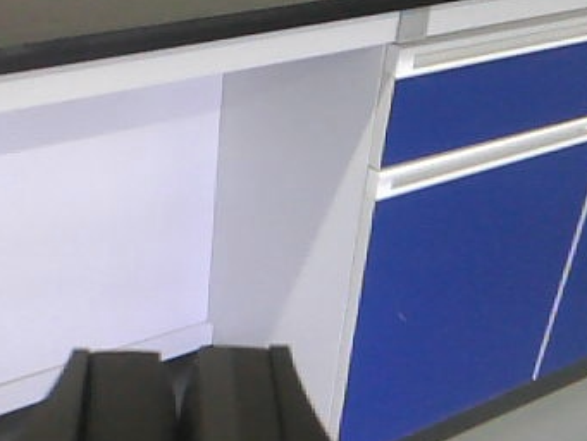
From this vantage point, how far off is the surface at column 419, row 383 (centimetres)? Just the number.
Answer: 122.4
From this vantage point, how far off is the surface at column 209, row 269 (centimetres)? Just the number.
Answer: 138.4
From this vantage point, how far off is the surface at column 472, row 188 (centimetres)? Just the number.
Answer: 108.6
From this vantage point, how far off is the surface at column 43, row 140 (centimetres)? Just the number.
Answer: 109.6
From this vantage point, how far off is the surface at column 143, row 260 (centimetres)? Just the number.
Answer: 129.6
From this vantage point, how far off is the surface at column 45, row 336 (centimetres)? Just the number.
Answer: 125.6
